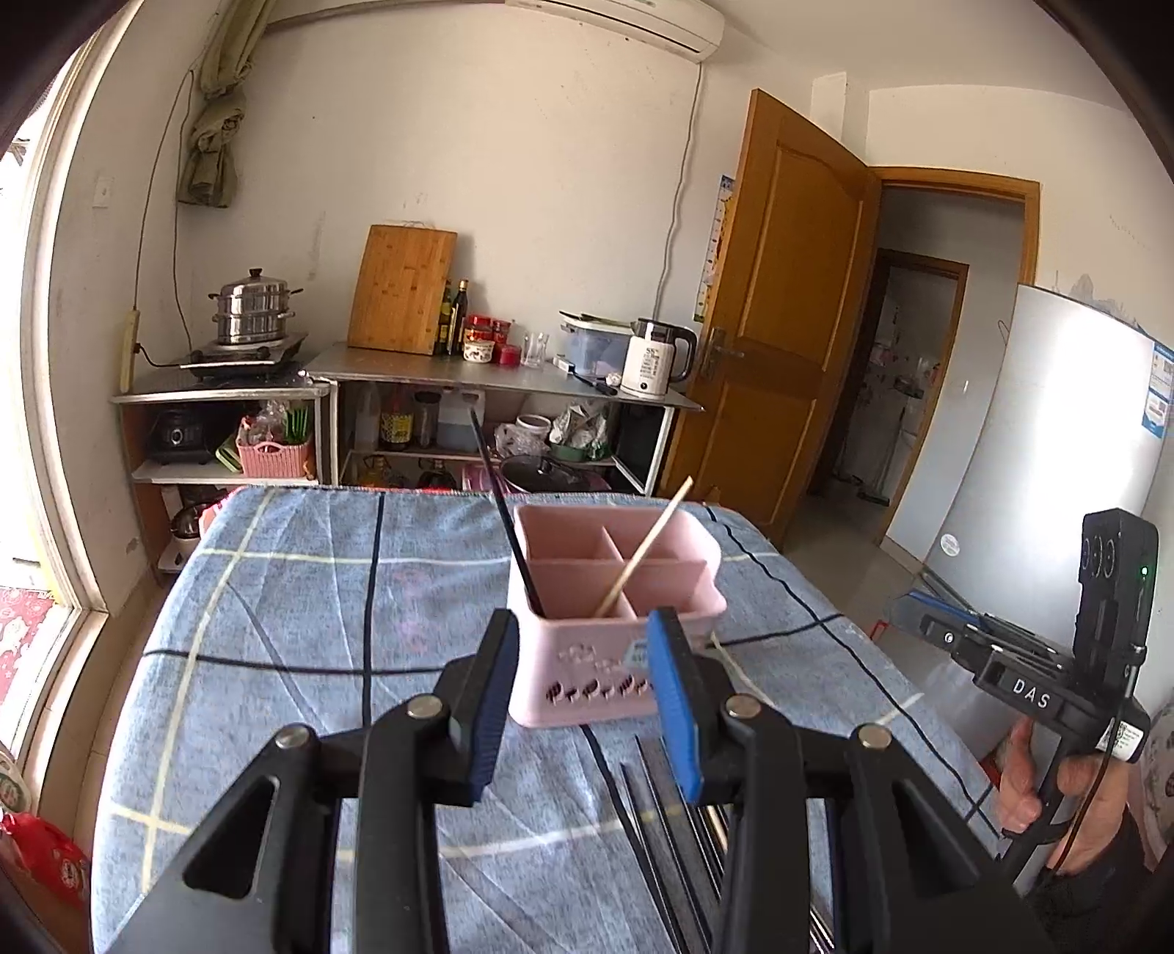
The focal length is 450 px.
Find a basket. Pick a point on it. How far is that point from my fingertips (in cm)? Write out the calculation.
Where the fingertips would meet: pixel (580, 622), depth ≈ 13.1 cm
Basket: pixel (580, 671), depth ≈ 29.8 cm
Forward = object depth - fingertip depth = 29.8 - 13.1 = 16.7 cm
Right of the fingertips ≈ 0.0 cm
Down from the fingertips ≈ 8.0 cm
Distance = √(forward² + right² + down²) = √(16.7² + 0.0² + 8.0²) = 18.5 cm
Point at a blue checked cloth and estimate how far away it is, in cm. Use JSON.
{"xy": [254, 647], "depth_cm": 29.3}
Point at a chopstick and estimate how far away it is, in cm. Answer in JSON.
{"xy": [662, 521], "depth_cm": 32.9}
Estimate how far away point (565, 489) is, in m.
1.477
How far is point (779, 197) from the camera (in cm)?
122.4
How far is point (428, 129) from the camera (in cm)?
109.0
